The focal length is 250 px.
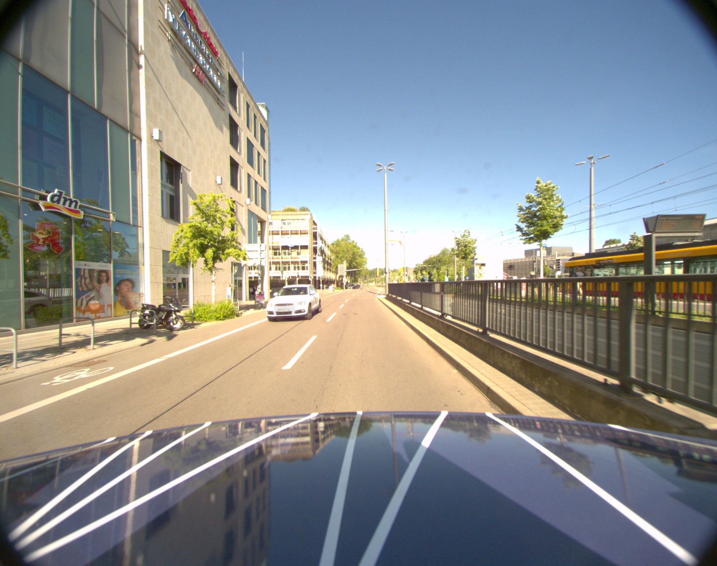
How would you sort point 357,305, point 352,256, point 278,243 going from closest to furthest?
point 357,305 < point 278,243 < point 352,256

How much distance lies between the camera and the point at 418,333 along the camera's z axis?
7.51 metres

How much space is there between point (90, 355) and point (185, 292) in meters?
10.3

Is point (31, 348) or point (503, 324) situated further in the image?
point (31, 348)

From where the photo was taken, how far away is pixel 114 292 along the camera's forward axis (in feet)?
37.4

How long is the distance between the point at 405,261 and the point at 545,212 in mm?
51366

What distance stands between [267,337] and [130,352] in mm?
3641

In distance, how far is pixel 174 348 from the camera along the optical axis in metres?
7.41

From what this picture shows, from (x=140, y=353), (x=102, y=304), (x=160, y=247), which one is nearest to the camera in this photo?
(x=140, y=353)

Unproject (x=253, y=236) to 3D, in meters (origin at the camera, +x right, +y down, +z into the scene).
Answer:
(-10.89, -5.03, 25.76)

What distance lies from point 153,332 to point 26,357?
3.39 metres

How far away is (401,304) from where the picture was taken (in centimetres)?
1335

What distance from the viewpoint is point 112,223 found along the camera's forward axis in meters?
11.3

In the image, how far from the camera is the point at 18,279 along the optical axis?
8211 millimetres

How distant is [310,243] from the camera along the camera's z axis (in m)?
66.3

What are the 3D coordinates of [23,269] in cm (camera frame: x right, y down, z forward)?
(-1128, -55, 844)

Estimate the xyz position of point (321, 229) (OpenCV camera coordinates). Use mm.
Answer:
(-10934, -15815, 70732)

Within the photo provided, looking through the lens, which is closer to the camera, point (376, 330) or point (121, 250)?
point (376, 330)

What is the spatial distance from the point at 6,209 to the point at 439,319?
14.2 meters

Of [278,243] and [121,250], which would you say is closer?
[121,250]

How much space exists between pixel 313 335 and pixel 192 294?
40.1 ft

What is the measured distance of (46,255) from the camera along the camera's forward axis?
477 inches

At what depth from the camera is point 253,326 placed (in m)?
10.8
